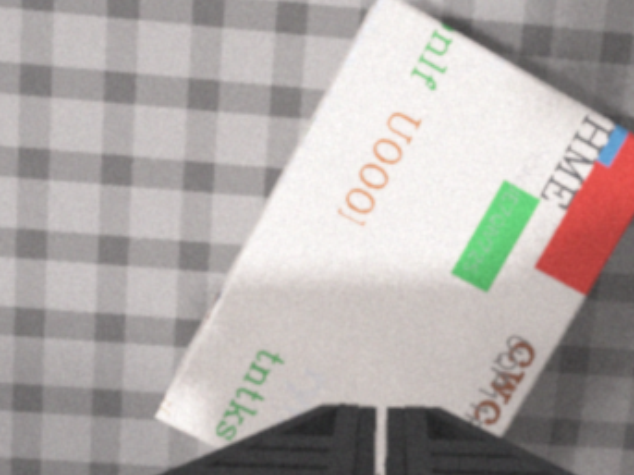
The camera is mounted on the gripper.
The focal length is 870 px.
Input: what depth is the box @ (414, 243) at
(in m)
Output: 0.148
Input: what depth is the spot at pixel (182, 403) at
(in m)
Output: 0.152
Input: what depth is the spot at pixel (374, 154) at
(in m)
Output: 0.146
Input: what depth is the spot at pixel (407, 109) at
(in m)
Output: 0.145
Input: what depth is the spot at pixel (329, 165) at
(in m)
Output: 0.146
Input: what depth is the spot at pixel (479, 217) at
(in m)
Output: 0.148
